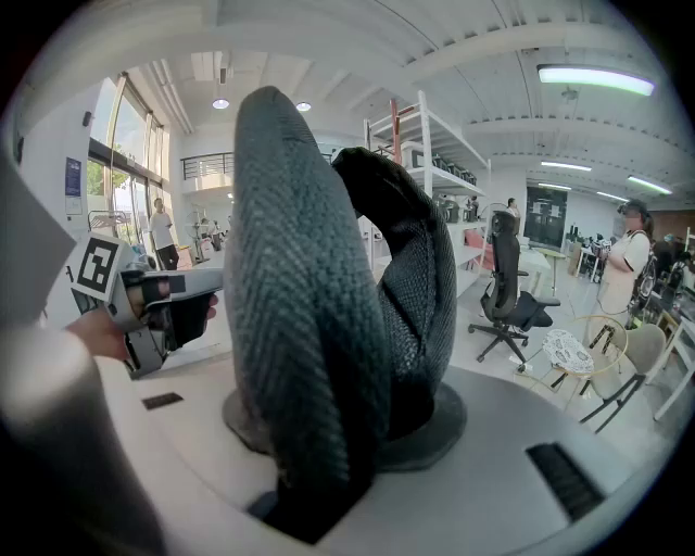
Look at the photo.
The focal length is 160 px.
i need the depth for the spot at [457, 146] Relative to the camera, the spot at [457, 146] sits at a depth of 48.6 inches.
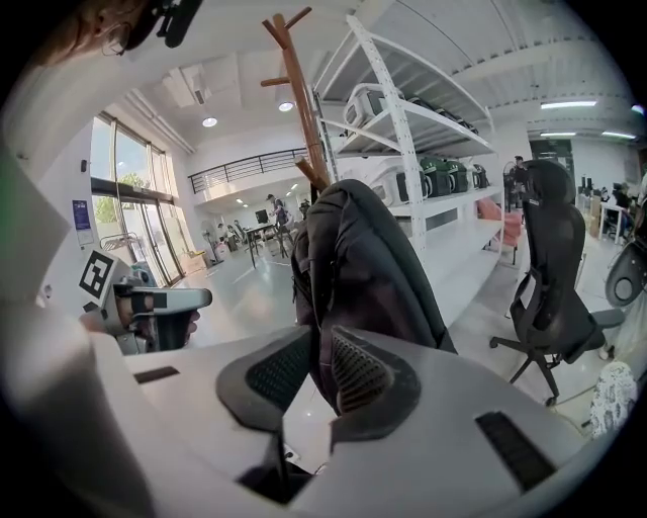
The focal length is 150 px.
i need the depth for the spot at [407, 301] Relative to the camera, the spot at [407, 301] sits at a depth of 5.4 inches.
